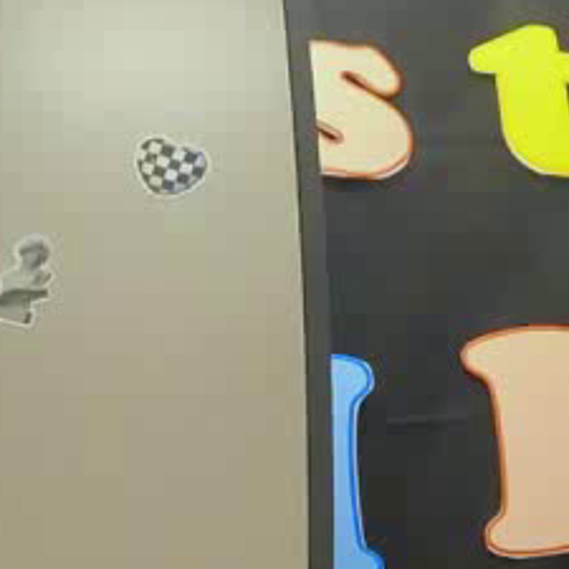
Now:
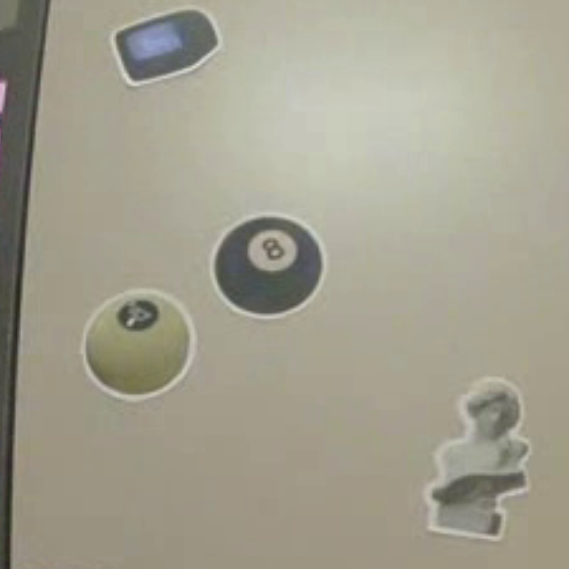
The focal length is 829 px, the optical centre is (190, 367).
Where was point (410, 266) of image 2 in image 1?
out of view
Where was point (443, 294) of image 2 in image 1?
[14, 188]
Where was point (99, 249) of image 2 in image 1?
out of view
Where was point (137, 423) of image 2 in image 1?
out of view
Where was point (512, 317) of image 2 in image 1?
[50, 202]
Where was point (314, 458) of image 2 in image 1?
out of view
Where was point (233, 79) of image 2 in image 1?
out of view
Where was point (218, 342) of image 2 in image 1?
out of view
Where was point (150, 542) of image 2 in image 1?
out of view
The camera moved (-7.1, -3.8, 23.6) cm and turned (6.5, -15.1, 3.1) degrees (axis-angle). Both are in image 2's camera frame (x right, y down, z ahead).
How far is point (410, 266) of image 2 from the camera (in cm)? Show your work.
Same point in image 1: out of view, so can't triangulate
Estimated depth ≈ 29.4 cm
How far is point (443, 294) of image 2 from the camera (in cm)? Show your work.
Same point in image 1: (14, 188)
Lens distortion: too large to triangulate
Estimated depth ≈ 28.8 cm
